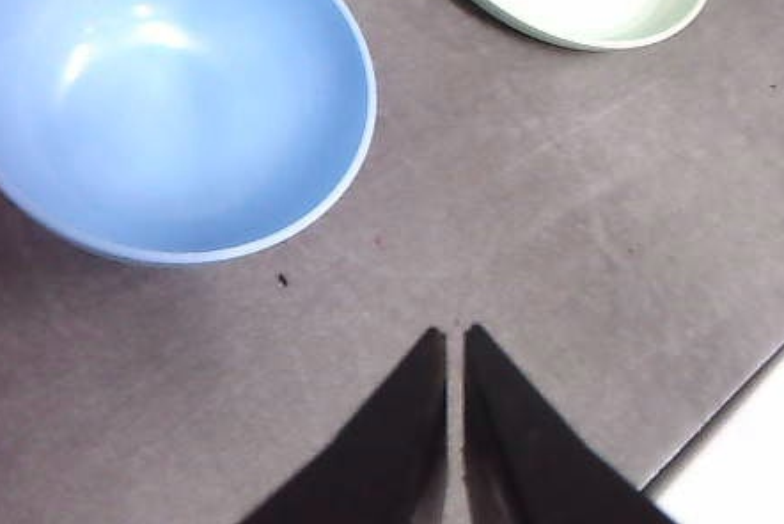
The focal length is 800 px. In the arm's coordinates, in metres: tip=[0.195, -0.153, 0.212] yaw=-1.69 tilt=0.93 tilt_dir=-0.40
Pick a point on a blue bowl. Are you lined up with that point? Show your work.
Blue bowl: at (162, 80)
Going straight down, the gripper lands at: (266, 505)
Error right in the picture ≈ -0.061 m
Error up in the picture ≈ 0.148 m
Picture right, in the arm's axes = (cos(yaw), sin(yaw)) = (cos(-1.69), sin(-1.69)) = (-0.119, -0.993)
Picture up, in the arm's axes = (-sin(yaw), cos(yaw)) = (0.993, -0.119)
Move = error right × picture right + error up × picture up = -0.061 × (-0.119, -0.993) + 0.148 × (0.993, -0.119) = (0.154, 0.043) m
New position = tip + move = (0.195, -0.153) + (0.154, 0.043) = (0.349, -0.110) m
Distance to move = √(0.154² + 0.043²) = 0.160 m
Lined up (within 0.02 m)? 0.160 ≥ 0.02, so no
